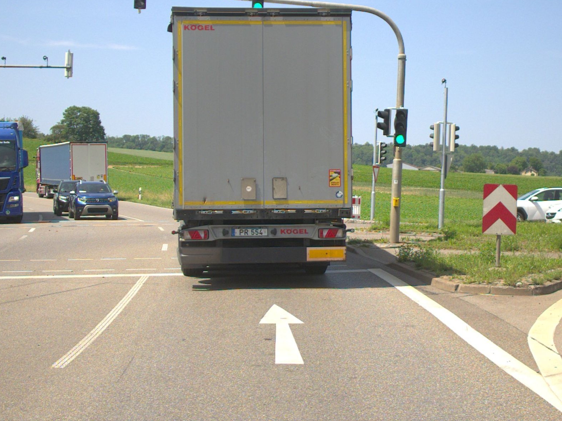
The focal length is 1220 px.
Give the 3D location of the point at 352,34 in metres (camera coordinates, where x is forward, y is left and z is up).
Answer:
(16.72, -0.98, 2.40)

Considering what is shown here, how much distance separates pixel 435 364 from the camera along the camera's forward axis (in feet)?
35.3

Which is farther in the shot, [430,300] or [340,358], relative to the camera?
[430,300]

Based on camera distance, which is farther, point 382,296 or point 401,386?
point 382,296

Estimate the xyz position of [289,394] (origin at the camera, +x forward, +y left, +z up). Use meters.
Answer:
(8.98, -0.06, -1.35)

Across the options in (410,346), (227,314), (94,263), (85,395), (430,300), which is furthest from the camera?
(94,263)

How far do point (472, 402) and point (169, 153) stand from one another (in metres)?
8.63

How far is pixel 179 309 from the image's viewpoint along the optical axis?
582 inches

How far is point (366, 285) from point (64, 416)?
402 inches

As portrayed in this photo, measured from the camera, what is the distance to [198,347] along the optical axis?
11.6 metres

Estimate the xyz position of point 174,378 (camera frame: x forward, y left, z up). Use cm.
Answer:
(973, 85, -133)

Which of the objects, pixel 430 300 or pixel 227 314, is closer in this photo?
pixel 227 314

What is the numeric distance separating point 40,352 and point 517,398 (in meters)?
4.45

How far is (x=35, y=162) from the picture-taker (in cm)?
4743

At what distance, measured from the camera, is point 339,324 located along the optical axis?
1330cm

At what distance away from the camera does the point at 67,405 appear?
842cm

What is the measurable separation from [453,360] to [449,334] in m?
1.78

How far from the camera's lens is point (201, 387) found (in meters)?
9.25

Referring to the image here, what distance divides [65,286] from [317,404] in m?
9.92

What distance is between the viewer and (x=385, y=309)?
15.0m

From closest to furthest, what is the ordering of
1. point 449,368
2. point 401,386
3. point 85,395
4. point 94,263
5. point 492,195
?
point 85,395, point 401,386, point 449,368, point 492,195, point 94,263

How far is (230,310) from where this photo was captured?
14.7 metres

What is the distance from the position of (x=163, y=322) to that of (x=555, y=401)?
564 cm
